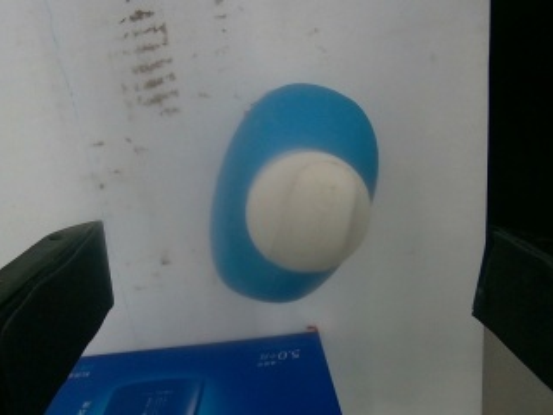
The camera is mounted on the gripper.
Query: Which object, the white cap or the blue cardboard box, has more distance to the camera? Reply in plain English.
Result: It would be the blue cardboard box.
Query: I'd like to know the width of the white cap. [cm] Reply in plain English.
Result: I'd estimate 3.1 centimetres.
